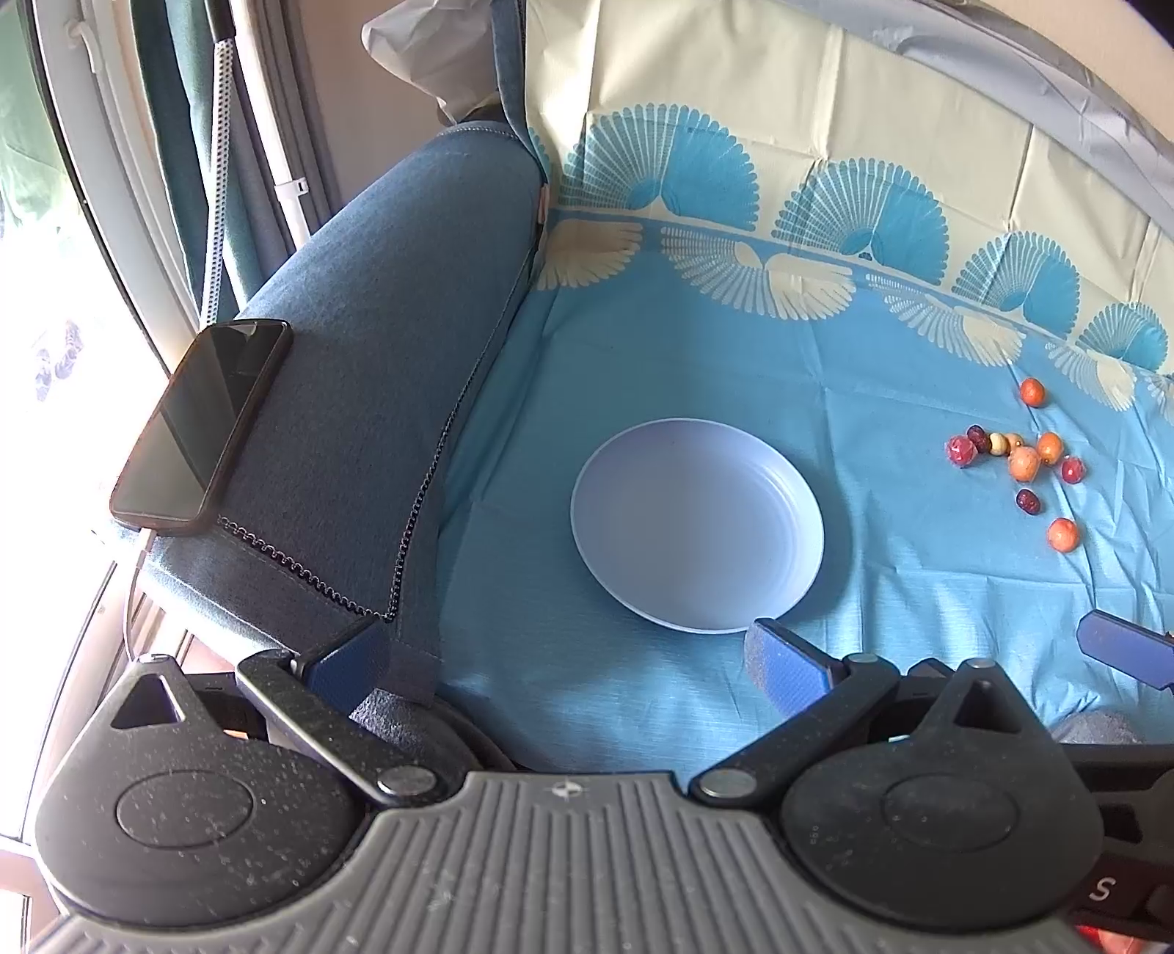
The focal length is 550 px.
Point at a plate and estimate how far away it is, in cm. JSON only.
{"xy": [695, 521], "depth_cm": 41.7}
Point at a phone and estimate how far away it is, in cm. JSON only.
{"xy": [177, 468], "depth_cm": 24.2}
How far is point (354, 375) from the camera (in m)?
0.329
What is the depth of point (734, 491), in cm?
43.2
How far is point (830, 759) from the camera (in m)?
0.061
